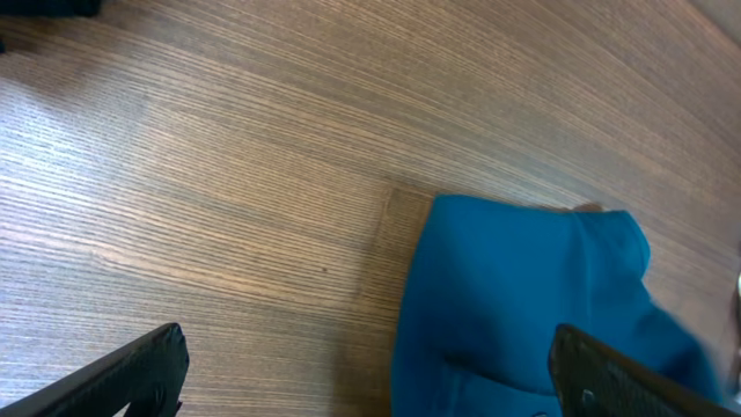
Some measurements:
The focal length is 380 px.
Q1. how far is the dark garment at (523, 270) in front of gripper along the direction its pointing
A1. 18.9 centimetres.

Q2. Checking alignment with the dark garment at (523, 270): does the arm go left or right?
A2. Right.

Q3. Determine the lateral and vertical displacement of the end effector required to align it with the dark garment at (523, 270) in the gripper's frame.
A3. Right: 12.8 centimetres and down: 11.1 centimetres.

